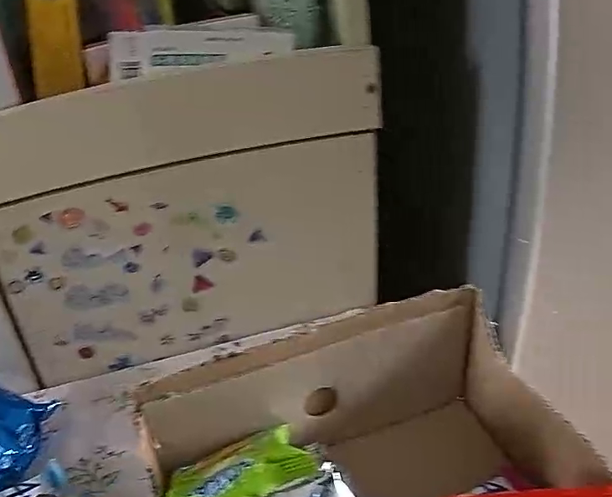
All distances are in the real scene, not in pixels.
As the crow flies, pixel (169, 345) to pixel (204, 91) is 190mm.
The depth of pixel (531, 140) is 351mm.
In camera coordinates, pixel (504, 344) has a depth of 419mm.
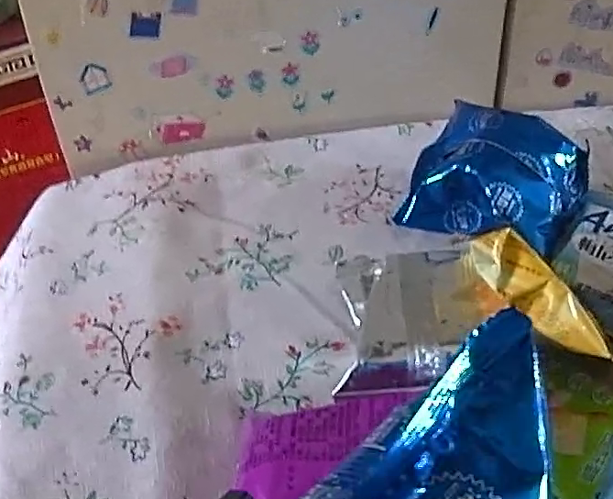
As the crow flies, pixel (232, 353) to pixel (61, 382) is 76mm.
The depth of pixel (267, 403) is 261mm.
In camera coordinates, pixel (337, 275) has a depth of 313mm.
